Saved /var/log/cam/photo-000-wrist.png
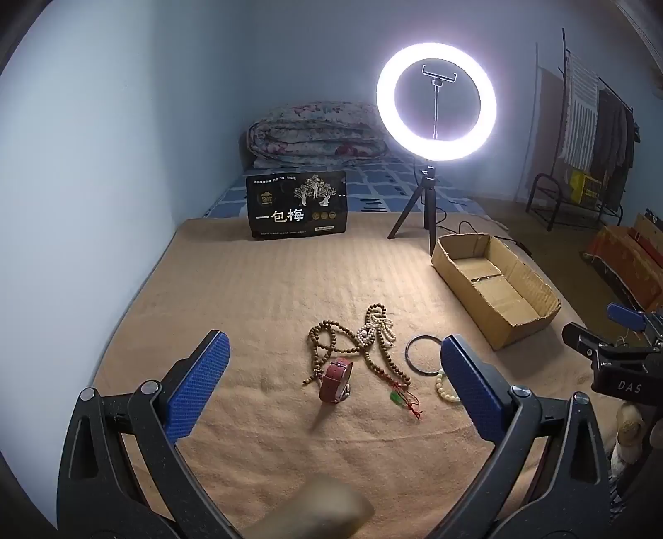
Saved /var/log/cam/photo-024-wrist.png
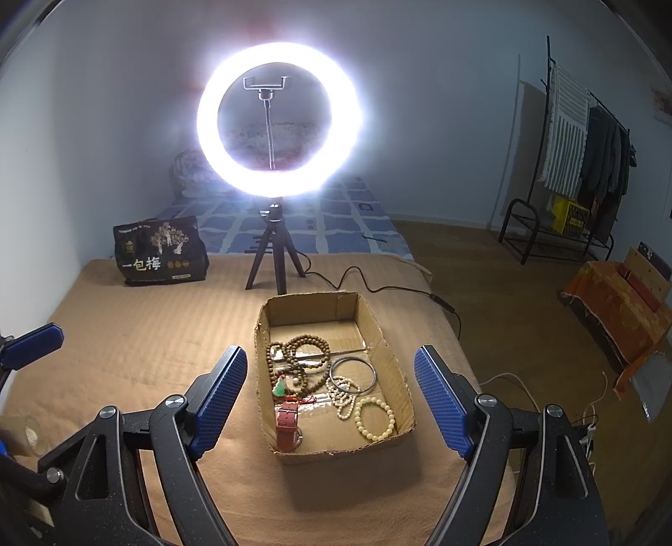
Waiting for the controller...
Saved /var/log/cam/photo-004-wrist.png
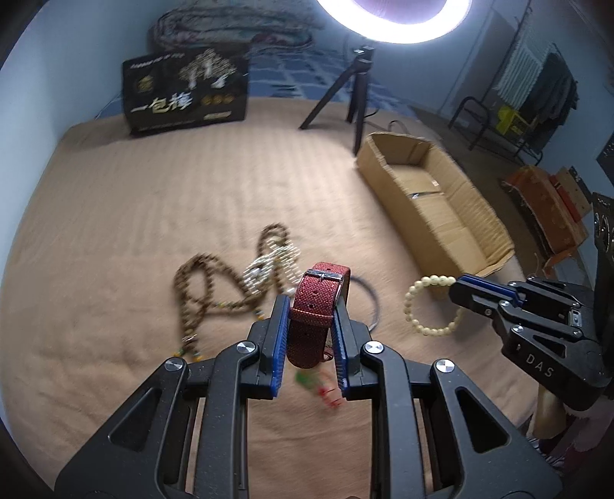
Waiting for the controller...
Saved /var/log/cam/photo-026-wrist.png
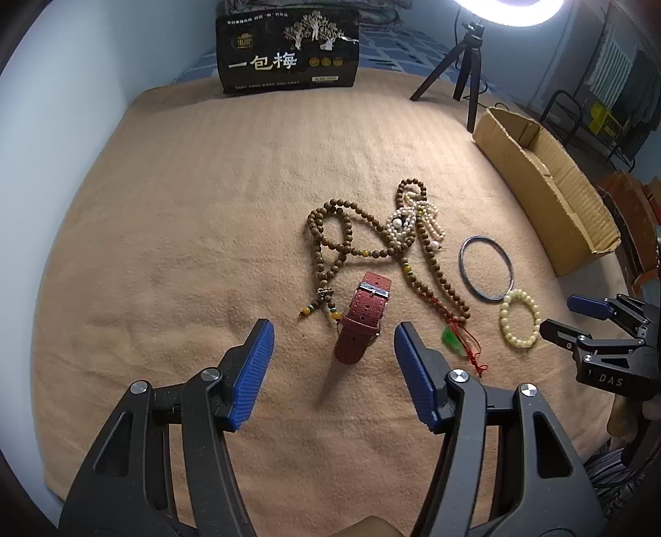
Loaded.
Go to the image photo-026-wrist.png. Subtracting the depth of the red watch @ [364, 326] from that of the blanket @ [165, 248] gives 69 millimeters.
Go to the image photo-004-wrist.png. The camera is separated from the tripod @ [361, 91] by 335 millimeters.
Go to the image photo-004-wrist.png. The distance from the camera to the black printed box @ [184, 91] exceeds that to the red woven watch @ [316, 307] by 202 millimeters.
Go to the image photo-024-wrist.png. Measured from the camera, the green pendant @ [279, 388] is 332 millimeters away.
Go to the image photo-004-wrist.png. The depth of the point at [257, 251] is 254 millimeters.
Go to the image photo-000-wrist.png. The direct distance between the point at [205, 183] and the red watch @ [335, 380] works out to 802 millimeters.
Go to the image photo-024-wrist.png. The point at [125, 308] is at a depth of 444 millimeters.
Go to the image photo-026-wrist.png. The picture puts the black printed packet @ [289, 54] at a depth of 309 millimeters.
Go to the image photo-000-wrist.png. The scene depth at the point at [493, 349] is 335 millimeters.
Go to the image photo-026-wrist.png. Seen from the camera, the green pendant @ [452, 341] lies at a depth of 183 millimeters.
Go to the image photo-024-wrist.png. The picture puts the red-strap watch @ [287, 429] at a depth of 240 millimeters.
